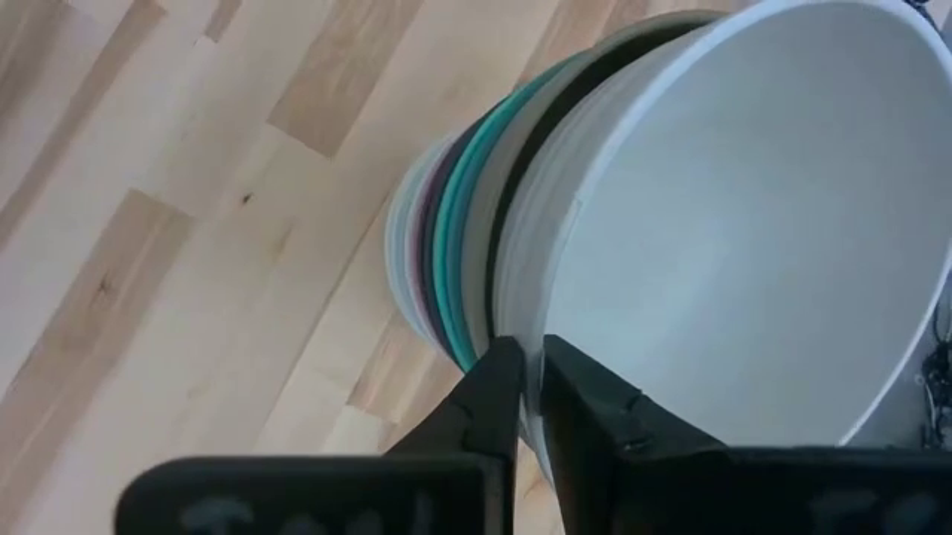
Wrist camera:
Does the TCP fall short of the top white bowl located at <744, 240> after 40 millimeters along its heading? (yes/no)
Yes.
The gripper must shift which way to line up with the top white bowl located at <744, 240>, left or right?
Right.
